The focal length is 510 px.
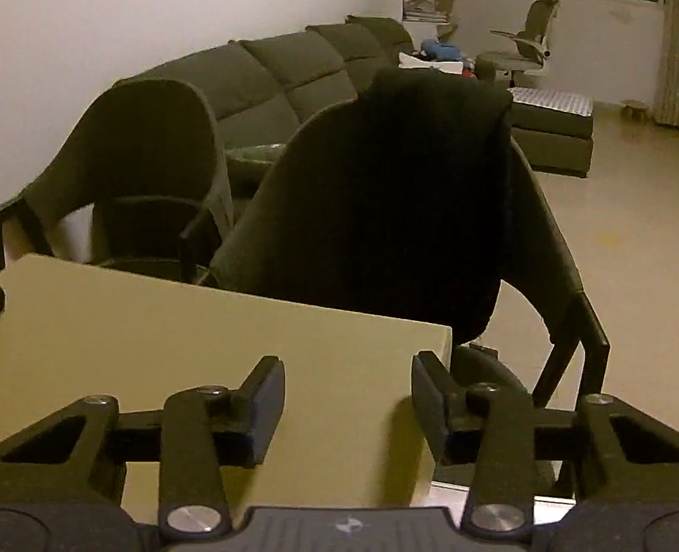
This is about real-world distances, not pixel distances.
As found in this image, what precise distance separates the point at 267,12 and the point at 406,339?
203.0 centimetres

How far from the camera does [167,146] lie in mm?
1015

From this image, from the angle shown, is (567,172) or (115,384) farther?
(567,172)

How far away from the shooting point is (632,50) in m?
3.655

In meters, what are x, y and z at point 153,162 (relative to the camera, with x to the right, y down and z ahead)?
(-0.400, -0.240, 1.042)

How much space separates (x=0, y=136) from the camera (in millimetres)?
894

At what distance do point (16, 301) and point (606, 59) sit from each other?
471.7 centimetres

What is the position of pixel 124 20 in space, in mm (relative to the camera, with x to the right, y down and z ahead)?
(-579, -671, 1171)

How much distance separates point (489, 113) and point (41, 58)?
0.965m

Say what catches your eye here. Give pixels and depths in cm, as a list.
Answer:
- dark chair [413, 190]: 69.3 cm

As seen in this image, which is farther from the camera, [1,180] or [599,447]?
[1,180]

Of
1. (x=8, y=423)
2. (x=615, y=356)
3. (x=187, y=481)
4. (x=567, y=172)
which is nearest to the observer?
(x=187, y=481)

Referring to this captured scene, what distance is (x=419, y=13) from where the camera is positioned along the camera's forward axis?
369.3 centimetres

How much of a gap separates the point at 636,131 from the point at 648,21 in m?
1.066

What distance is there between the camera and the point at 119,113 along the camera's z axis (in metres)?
0.989

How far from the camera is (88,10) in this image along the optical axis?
104.4cm

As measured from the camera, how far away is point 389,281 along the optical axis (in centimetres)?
74.9

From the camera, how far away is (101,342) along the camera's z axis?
0.649ft
